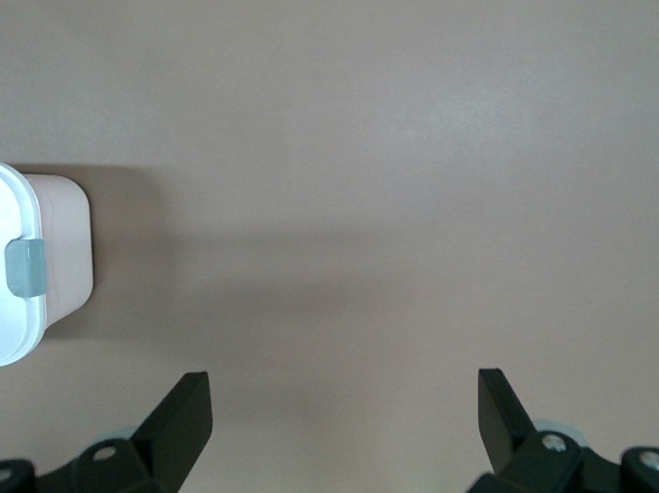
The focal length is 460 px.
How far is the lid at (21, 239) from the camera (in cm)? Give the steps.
Actual size ≈ 21.3 cm
Endpoints: (21, 175), (21, 358)
Size in the image = 358 − 175 = 183 px
Distance = focal length × actual size / size in the image = 460 × 21.3 / 183 = 53.5 cm
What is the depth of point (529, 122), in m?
0.616
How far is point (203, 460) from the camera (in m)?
0.689
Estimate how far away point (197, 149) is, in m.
0.635
